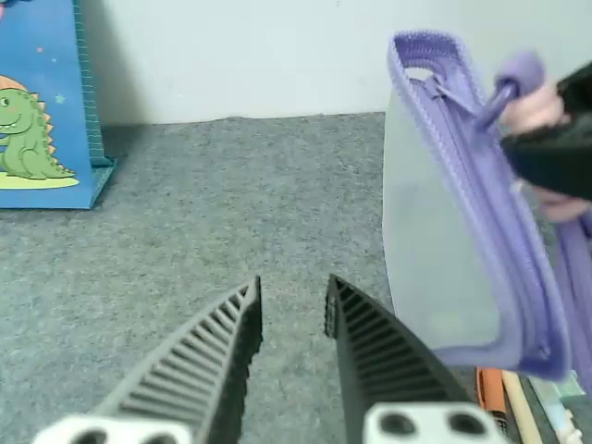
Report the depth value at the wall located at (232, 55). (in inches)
About 18 inches.

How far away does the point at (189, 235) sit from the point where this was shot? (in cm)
About 40 centimetres.

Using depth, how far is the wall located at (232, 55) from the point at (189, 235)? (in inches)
About 8 inches.

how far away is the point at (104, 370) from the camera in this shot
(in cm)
About 32 centimetres.

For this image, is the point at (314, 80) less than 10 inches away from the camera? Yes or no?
No.

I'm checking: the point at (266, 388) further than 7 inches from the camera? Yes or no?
Yes.

